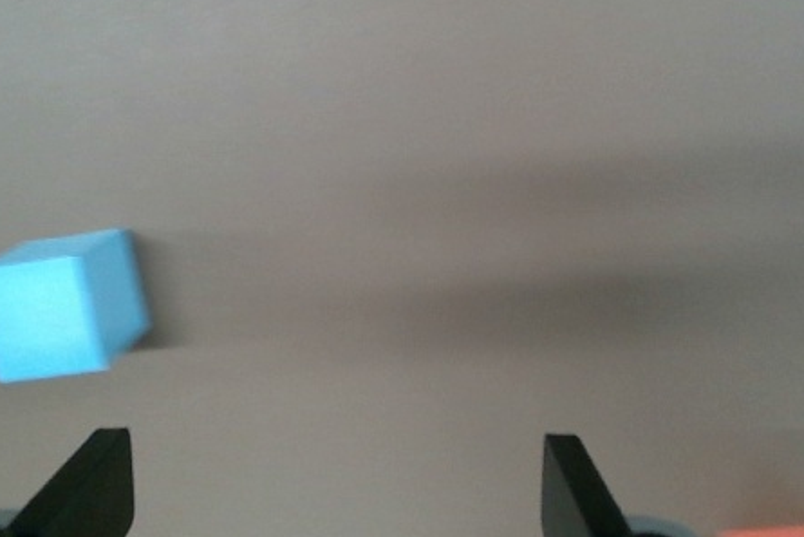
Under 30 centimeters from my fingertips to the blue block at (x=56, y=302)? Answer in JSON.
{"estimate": true}

